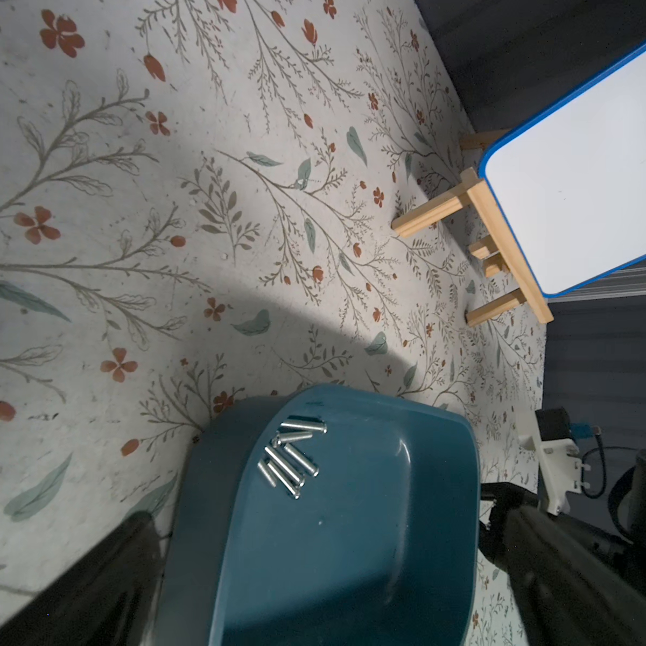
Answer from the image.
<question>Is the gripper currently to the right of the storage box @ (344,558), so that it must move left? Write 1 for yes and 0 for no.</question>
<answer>0</answer>
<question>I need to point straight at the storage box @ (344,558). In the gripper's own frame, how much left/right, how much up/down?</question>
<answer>right 1.2 centimetres; down 17.8 centimetres</answer>
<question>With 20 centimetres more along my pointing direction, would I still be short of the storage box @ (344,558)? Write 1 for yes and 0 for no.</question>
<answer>0</answer>
